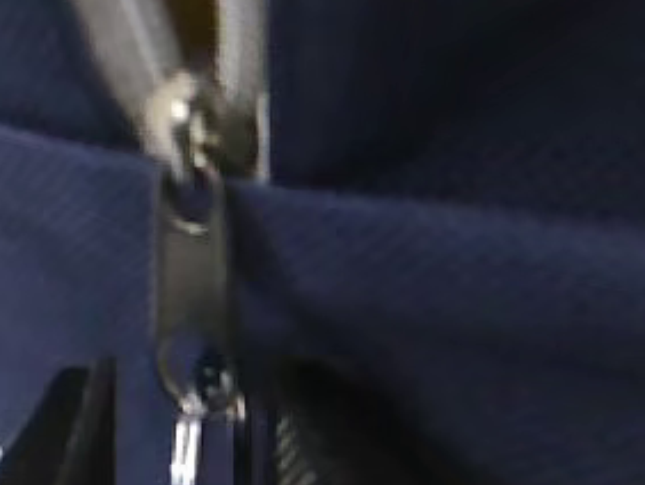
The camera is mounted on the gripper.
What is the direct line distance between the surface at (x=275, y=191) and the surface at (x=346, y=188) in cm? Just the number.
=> 0.6
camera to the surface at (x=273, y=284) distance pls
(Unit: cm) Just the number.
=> 10.7
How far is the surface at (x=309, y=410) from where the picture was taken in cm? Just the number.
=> 10.4
